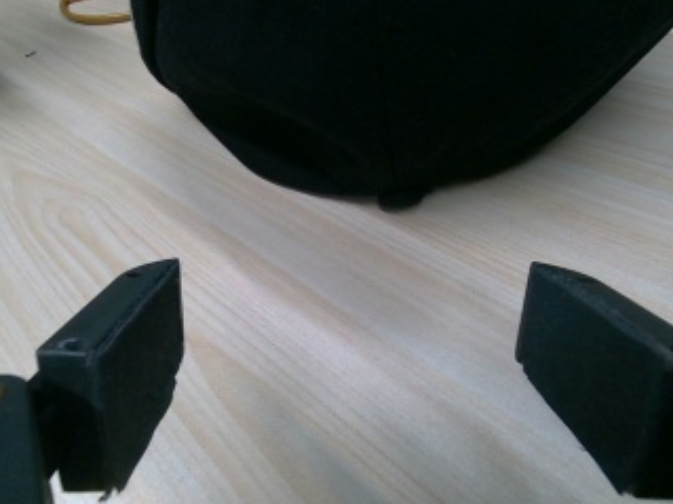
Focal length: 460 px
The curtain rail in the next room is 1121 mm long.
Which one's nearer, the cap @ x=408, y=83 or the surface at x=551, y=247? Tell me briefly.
The cap @ x=408, y=83 is nearer.
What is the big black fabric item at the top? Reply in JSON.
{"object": "cap"}
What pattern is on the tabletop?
Light wood grain
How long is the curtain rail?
1121 mm
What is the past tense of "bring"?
The past tense of "bring" is "brought".
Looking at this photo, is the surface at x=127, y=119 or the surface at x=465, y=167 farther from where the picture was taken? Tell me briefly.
It would be the surface at x=127, y=119.
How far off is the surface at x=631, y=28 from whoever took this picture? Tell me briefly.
Roughly 5.3 inches from the viewpoint.
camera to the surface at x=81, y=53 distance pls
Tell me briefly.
Maybe 12.3 inches.
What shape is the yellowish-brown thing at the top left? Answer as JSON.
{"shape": "curved loop"}
